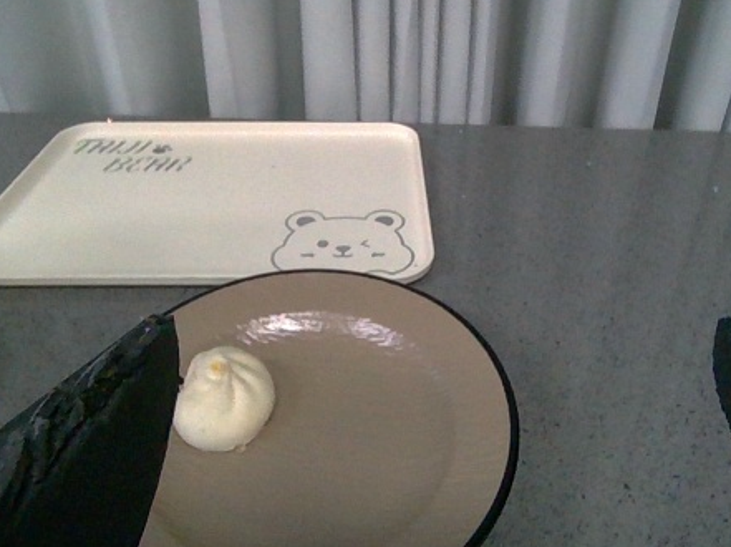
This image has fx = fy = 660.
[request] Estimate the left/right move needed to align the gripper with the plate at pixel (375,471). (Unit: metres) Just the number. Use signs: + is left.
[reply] 0.010
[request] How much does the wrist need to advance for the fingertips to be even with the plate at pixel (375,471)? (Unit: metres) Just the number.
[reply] 0.144
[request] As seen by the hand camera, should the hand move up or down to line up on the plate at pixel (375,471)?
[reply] down
